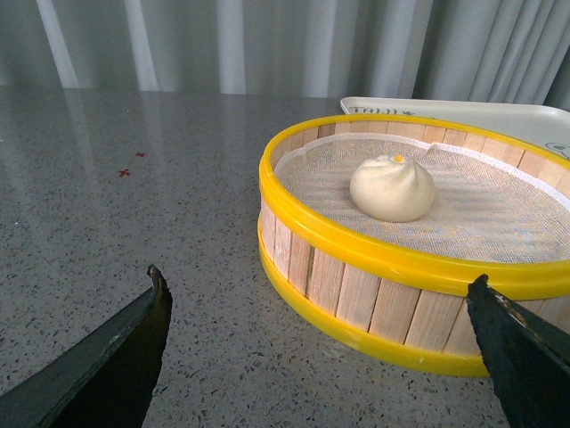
[INFO] closer one (the spot at pixel [265, 195], the spot at pixel [359, 176]): the spot at pixel [265, 195]
[INFO] the spot at pixel [89, 161] z-depth: 37.7 cm
[INFO] camera distance difference the spot at pixel [378, 221] vs the spot at pixel [102, 342]: 17.6 cm
[INFO] the spot at pixel [449, 62] depth estimate: 63.8 cm
[INFO] depth to the spot at pixel [187, 132]: 46.7 cm
